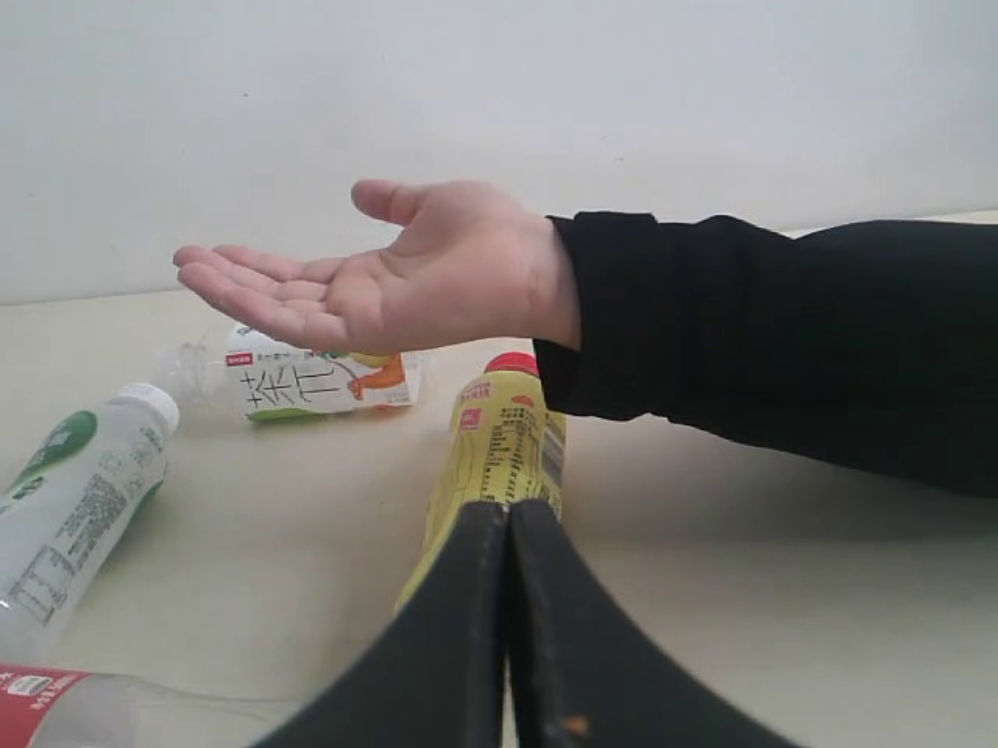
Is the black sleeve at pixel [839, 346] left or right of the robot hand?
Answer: right
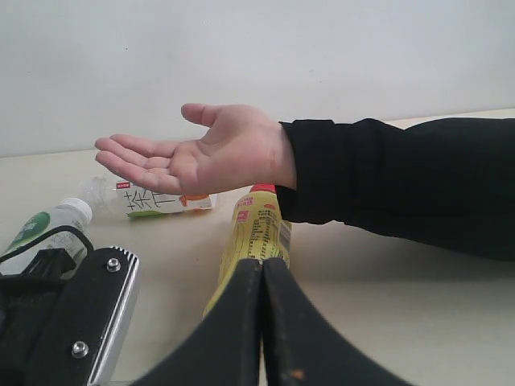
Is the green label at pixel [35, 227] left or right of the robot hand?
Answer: left
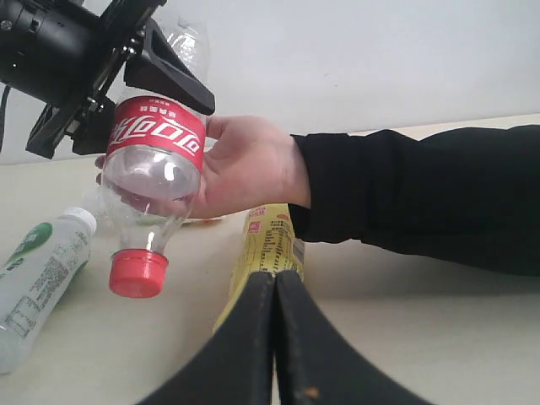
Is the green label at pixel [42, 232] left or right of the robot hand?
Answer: left
